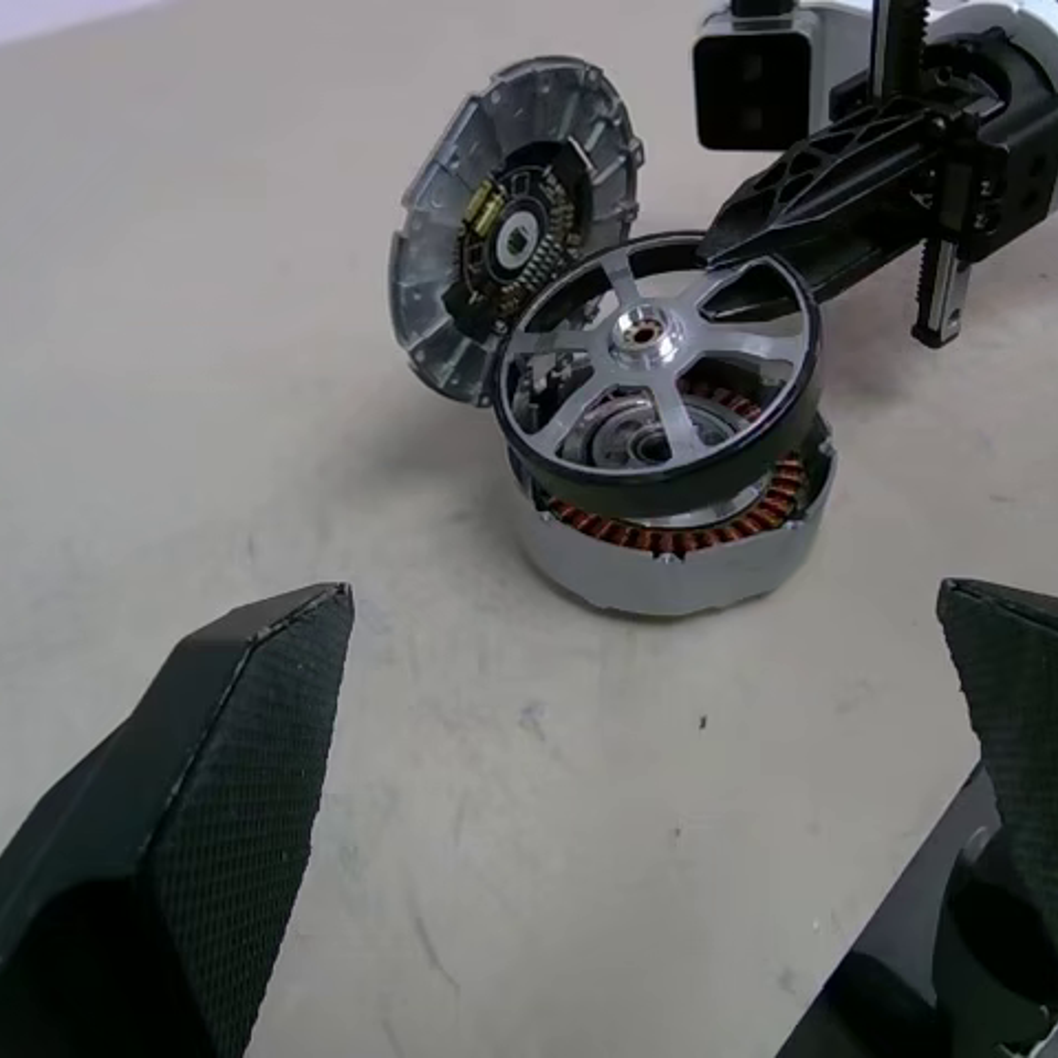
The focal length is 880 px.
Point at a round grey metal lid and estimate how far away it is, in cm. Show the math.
Pixel: (527, 188)
Edge pixels: (399, 343), (614, 88)
Apparent size = sqrt((614 - 399)^2 + (343 - 88)^2) = 334 px
Real size: about 8.0 cm
Depth = focal length * real size / apparent size = 880 * 8.0 / 334 = 21.1 cm
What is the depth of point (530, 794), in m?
0.204
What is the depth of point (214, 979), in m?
0.066
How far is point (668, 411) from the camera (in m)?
0.208
